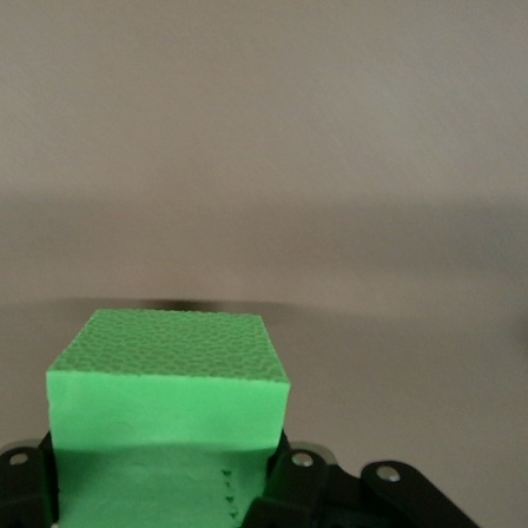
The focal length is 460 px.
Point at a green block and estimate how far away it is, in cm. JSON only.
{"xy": [166, 400], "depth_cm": 11.3}
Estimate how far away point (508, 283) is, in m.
0.20
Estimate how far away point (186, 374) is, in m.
0.11
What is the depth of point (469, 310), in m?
0.20
